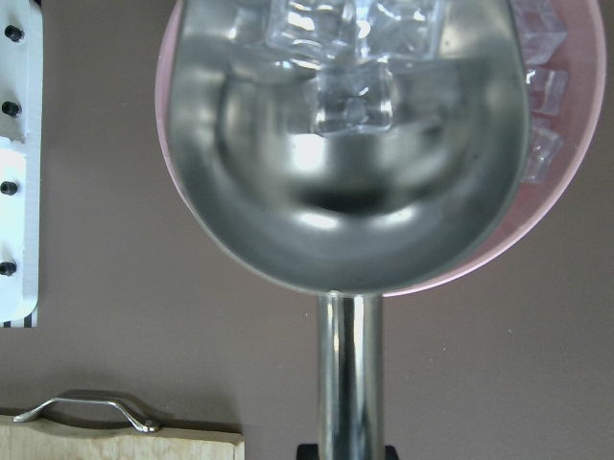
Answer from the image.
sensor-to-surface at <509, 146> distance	12.6 cm.
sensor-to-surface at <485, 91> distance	13.0 cm.
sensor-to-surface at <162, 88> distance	22.0 cm.
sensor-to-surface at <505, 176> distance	12.6 cm.
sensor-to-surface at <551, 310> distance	26.3 cm.
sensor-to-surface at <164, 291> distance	31.9 cm.
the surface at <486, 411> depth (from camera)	26.7 cm.
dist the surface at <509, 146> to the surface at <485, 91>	1.8 cm.
